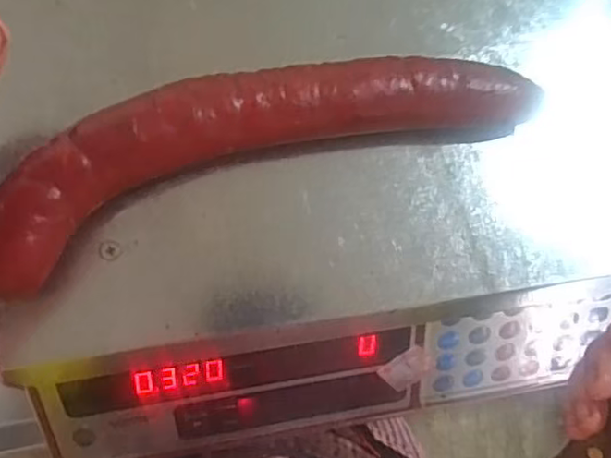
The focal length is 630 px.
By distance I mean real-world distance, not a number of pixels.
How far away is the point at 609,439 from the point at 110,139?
269 millimetres

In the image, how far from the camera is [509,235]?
0.33m

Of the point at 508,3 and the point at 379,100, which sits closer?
the point at 379,100

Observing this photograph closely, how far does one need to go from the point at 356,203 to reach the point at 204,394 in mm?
137

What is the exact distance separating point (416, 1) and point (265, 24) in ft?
0.27

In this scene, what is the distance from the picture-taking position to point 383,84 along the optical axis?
0.969 ft

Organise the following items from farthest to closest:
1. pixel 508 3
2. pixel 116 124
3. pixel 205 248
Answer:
1. pixel 508 3
2. pixel 205 248
3. pixel 116 124

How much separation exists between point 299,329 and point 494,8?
0.20 metres

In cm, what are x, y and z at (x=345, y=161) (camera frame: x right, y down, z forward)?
(2.1, -3.5, 32.4)

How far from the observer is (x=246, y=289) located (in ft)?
1.02

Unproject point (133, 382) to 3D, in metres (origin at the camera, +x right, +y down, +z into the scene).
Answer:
(-0.092, 0.083, 0.339)

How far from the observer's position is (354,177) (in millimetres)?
324

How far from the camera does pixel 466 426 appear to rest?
4.260 ft

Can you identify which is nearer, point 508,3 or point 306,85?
point 306,85

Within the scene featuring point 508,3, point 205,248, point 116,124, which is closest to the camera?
point 116,124

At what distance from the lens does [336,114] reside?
29.5 centimetres

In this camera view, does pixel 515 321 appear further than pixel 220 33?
Yes

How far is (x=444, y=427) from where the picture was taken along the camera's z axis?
1.31 meters

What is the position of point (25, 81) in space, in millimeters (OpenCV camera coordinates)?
(-139, -73, 312)

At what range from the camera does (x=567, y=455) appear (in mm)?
315

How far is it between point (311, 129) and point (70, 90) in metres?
0.12

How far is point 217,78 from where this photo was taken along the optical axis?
294 millimetres

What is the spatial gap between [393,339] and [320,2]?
191mm
